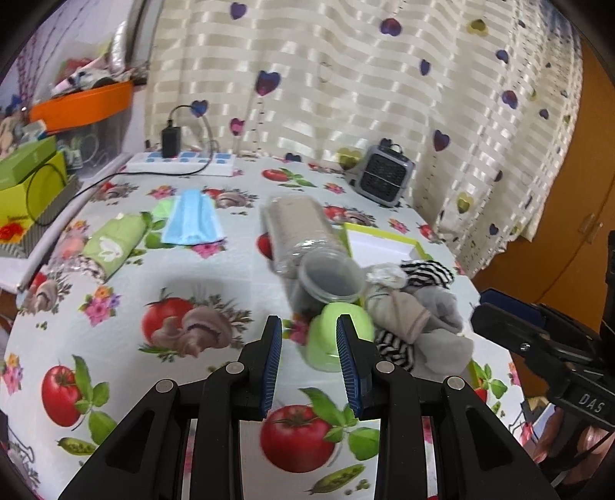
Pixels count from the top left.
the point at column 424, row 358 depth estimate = 0.248 meters
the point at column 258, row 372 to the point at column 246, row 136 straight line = 0.595 meters
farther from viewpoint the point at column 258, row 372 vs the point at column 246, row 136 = The point at column 246, row 136
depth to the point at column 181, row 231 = 0.283 meters
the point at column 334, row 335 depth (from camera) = 0.188 meters
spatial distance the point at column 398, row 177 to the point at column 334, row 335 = 0.443 meters
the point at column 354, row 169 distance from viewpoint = 0.638 meters
